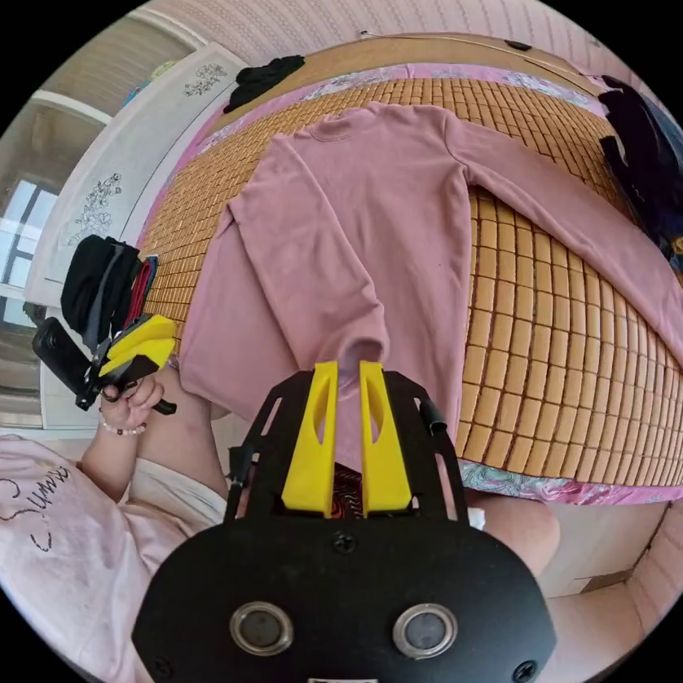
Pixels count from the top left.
**Question:** Depth of the spot at pixel [247, 374] minus depth of the spot at pixel [433, 311]?
**Answer:** The gap is 104 millimeters.

**Question:** Is the spot at pixel [209, 193] set back farther from the camera than the spot at pixel [376, 291]? Reply YES or NO.
**Answer:** YES.

**Question:** The spot at pixel [537, 319] nearer to the lens than the spot at pixel [495, 197]? Reply YES or NO.
**Answer:** YES.

**Question:** what depth is the spot at pixel [247, 275] at
**Answer:** Depth: 370 millimeters.

